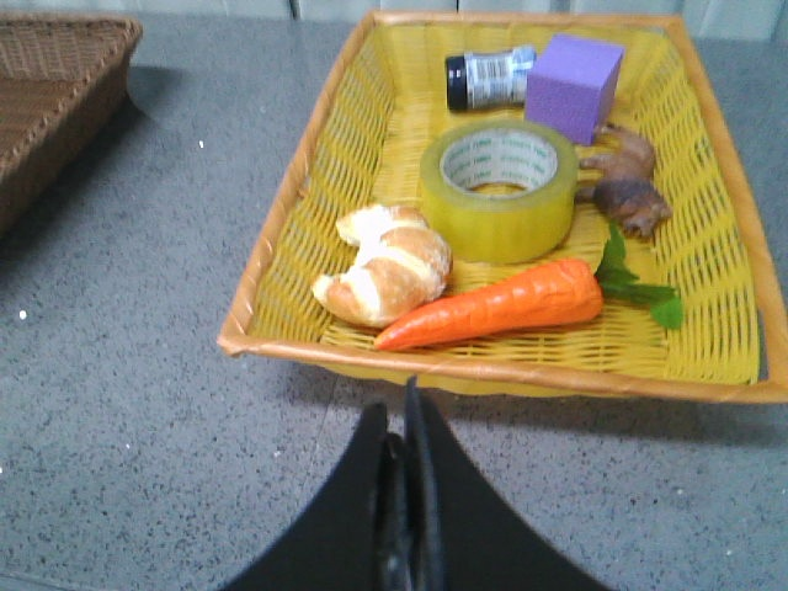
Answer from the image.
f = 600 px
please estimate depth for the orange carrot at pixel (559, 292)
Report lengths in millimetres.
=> 357
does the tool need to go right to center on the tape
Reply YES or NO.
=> YES.
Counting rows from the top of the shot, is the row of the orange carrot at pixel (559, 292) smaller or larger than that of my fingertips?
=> Smaller.
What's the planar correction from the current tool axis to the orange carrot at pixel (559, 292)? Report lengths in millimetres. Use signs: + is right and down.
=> [95, 61]
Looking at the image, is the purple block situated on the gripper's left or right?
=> right
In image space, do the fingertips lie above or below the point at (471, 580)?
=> Above.
